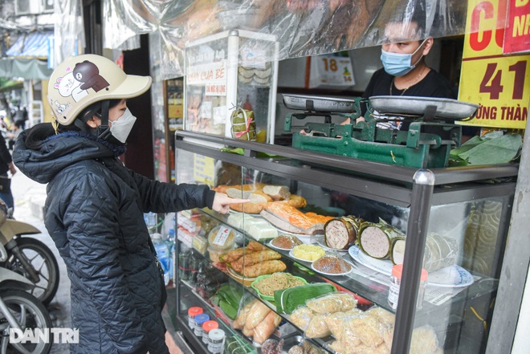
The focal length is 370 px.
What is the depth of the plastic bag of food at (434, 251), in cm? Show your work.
Opposite edges: (392, 243), (457, 257)
Real span ≈ 28.5 cm
Span in pixels = √((457 - 392)² + (257 - 243)²) = 66 px
Depth = focal length · real span / span in pixels = 370 · 28.5 / 66 = 159.8 cm
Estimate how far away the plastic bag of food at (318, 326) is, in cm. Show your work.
Opposite edges: (304, 332), (329, 332)
Real span ≈ 14.2 cm
Span in pixels = 329 - 304 = 25 px
Depth = focal length · real span / span in pixels = 370 · 14.2 / 25 = 210.2 cm
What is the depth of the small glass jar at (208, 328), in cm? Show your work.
Opposite edges: (217, 321), (203, 342)
Real span ≈ 20.8 cm
Span in pixels = √((217 - 203)² + (342 - 321)²) = 25 px
Depth = focal length · real span / span in pixels = 370 · 20.8 / 25 = 307.8 cm
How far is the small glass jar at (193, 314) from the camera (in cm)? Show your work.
Opposite edges: (202, 307), (189, 328)
Real span ≈ 21.7 cm
Span in pixels = √((202 - 189)² + (328 - 307)²) = 25 px
Depth = focal length · real span / span in pixels = 370 · 21.7 / 25 = 321.2 cm
